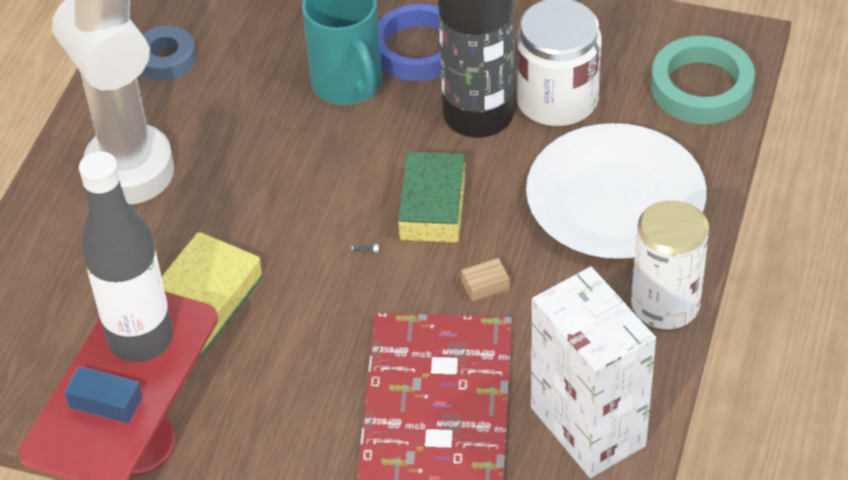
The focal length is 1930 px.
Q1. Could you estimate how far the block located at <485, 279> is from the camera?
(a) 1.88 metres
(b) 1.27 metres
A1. a

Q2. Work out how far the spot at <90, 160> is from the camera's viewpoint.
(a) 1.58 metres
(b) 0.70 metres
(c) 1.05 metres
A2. a

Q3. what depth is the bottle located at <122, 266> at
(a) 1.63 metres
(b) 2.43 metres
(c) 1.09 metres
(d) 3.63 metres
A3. a

